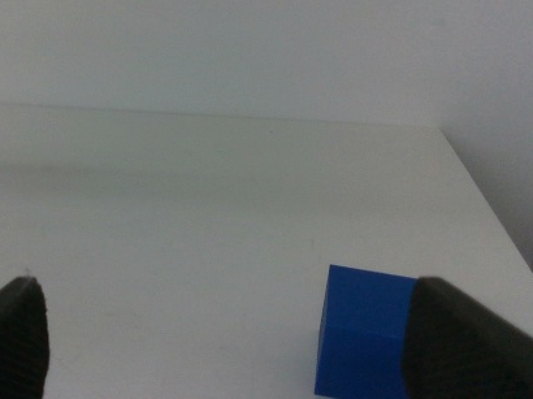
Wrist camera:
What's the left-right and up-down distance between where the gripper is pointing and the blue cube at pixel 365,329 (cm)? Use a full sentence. To point right at the blue cube at pixel 365,329, I need to shift 7.5 cm right and 9.6 cm down.
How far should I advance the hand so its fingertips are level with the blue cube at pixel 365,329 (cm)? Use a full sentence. Ignoring sideways offset, the blue cube at pixel 365,329 is ahead of the fingertips along the approach axis by 13.5 cm.
